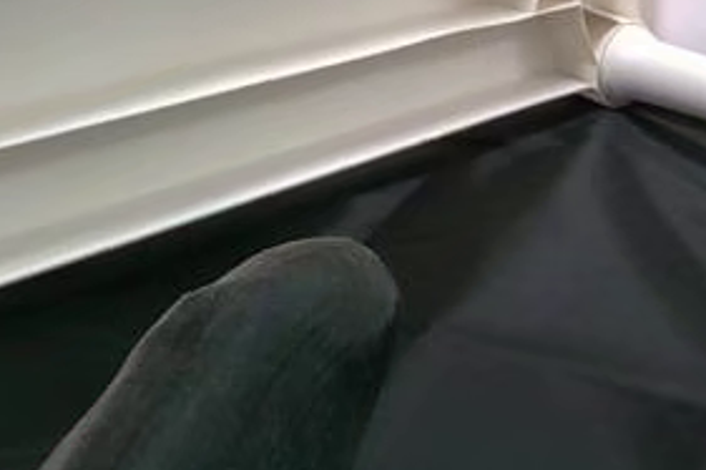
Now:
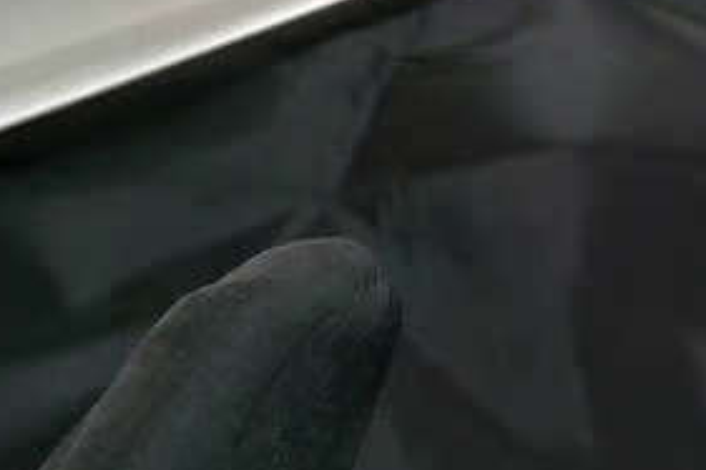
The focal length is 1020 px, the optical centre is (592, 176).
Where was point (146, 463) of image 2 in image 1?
on the gripper
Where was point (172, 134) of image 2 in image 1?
[139, 298]
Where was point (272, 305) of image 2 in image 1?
on the gripper
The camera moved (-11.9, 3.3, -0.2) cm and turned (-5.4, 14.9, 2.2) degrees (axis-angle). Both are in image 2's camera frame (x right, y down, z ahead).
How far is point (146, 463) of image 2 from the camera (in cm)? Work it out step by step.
Match in image 1: it moves with the camera, so can't triangulate
Estimated depth ≈ 6.2 cm
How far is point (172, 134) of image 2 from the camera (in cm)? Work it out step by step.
Match in image 1: (139, 298)
Lens distortion: small
Corrected for the turn = (139, 298) rotated by (5.4, -14.9, -2.2) degrees = (-219, 239)
Shift in x = -219 - 172 = -391 px
Pixels from centre = -219 - 592 = -811 px
Depth = (focal length × move right - pixels from centre × move ahead) / shift = (1020 × (-11.9) - (-811) × (-0.2)) / (-391) = (-12138 - 162.2) / (-391) = -12300.2 / (-391) = 31.5 cm
